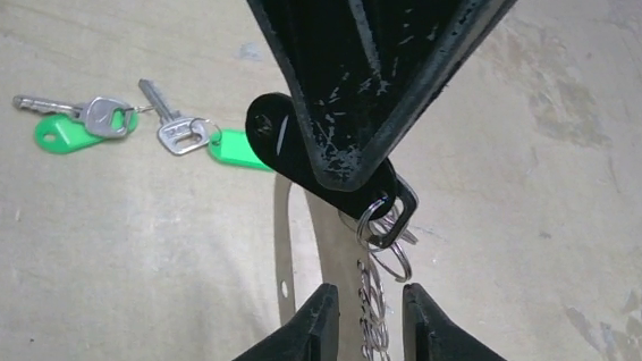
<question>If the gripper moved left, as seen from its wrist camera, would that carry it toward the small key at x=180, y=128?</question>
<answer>yes</answer>
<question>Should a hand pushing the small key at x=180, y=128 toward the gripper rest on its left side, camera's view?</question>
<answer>yes</answer>
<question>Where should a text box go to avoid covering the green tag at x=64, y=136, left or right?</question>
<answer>right</answer>
